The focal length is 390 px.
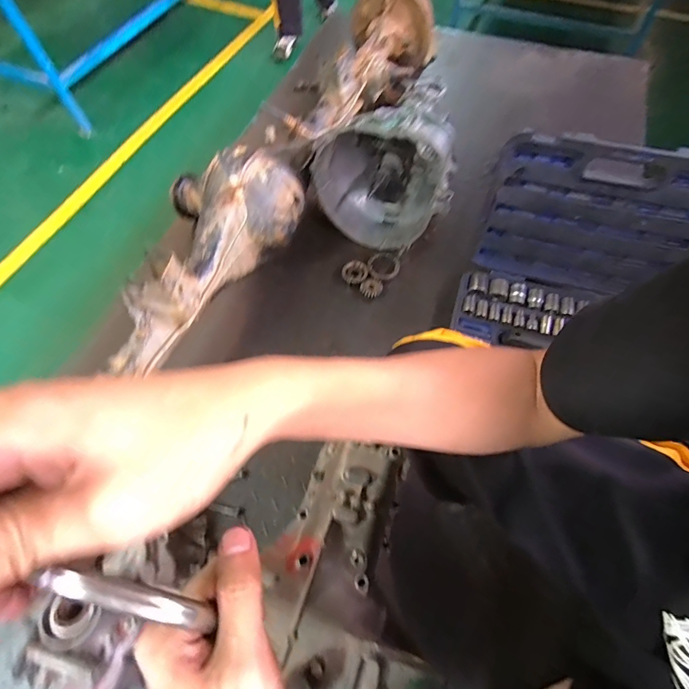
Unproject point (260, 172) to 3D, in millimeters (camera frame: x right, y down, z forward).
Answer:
(-151, -312, 707)

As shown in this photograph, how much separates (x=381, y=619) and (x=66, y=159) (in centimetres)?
252.3

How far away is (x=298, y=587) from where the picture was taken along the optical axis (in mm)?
402

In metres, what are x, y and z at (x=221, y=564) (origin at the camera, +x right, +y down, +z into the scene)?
(-0.065, 0.117, 0.205)

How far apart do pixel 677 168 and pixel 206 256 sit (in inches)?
30.36

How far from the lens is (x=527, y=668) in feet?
1.780

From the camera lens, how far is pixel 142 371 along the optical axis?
61.1 cm

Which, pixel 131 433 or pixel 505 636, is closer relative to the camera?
pixel 131 433

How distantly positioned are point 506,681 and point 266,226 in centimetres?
83.2

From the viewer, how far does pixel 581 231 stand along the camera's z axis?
717 mm

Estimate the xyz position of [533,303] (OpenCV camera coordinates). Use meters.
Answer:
(0.385, -0.083, 0.777)

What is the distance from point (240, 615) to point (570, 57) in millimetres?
1772

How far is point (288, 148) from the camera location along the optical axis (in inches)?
31.00

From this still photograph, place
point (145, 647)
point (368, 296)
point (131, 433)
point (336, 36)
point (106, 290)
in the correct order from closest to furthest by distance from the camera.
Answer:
point (131, 433), point (145, 647), point (368, 296), point (336, 36), point (106, 290)

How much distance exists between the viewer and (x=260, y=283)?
2.819ft

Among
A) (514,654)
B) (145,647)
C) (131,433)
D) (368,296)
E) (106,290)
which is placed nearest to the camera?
(131,433)

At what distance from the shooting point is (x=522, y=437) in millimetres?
299

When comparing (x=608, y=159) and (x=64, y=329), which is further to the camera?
(x=64, y=329)

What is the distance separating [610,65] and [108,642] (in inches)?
76.52

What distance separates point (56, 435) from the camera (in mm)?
124

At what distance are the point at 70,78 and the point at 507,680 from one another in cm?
305.8

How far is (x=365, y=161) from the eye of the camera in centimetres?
89.7

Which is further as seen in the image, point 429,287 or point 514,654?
point 429,287
